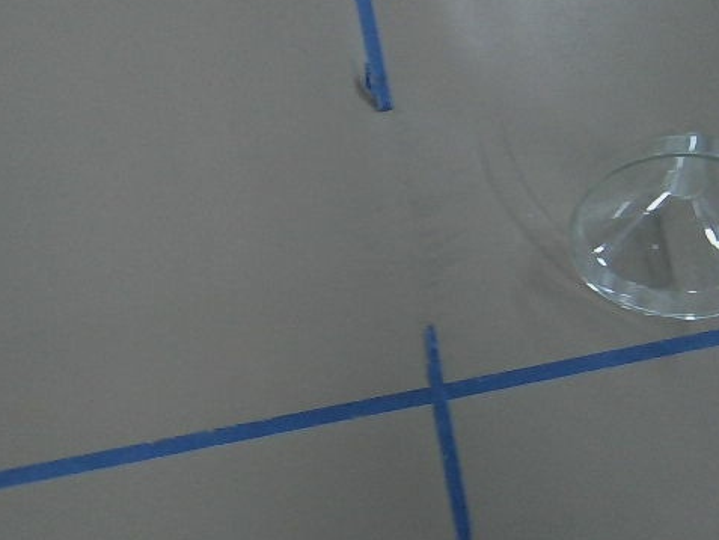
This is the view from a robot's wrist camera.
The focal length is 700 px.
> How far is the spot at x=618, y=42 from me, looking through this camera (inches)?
17.8 inches from the camera.
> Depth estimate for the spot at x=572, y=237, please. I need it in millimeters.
Depth: 429 millimeters.
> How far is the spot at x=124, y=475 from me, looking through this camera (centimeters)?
It's roughly 38.9 centimeters from the lens.
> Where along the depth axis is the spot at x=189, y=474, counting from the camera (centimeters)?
Roughly 39.1 centimeters.
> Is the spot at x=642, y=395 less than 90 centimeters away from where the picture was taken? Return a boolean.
True
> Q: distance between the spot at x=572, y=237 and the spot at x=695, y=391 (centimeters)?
approx 11.6 centimeters
